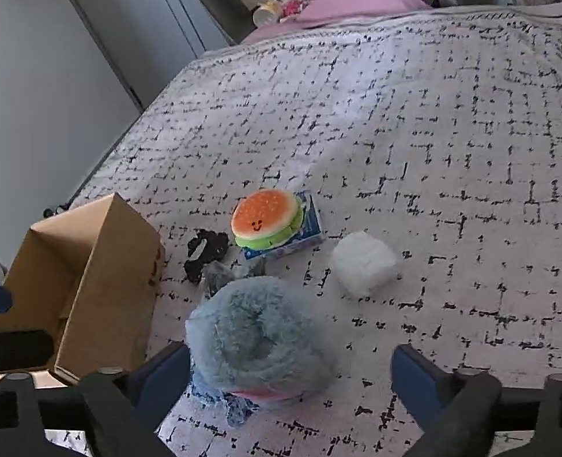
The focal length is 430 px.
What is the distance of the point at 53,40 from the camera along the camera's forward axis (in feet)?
4.692

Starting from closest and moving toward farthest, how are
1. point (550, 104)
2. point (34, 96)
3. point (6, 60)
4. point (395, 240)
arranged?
point (395, 240) → point (550, 104) → point (6, 60) → point (34, 96)

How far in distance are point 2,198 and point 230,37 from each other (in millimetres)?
1033

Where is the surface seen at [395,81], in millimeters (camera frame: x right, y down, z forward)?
(144, -187, 510)

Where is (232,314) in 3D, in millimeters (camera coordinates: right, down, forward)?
(-30, 53, 261)

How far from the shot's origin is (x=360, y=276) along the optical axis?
0.308 m

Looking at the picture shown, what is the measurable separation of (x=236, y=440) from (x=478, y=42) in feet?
1.806

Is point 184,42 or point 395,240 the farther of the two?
point 184,42

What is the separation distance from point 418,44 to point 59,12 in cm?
153.8

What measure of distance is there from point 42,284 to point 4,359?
34.0 cm

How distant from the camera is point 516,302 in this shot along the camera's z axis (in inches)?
10.60

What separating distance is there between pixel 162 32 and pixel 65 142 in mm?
576

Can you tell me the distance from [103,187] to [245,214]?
368mm

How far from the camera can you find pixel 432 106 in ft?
1.439

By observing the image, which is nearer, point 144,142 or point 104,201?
point 104,201

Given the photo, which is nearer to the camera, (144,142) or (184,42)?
(144,142)

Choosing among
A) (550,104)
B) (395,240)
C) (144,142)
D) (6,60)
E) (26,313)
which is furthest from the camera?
(6,60)

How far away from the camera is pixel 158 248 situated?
44.6 cm

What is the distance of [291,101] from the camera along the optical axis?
582 mm

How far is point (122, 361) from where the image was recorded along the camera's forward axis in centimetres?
34.9

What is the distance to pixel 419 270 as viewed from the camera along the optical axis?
0.316 metres

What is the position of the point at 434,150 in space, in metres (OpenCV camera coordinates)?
(0.148, -0.076, 0.394)

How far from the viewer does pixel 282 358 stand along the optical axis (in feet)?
0.818
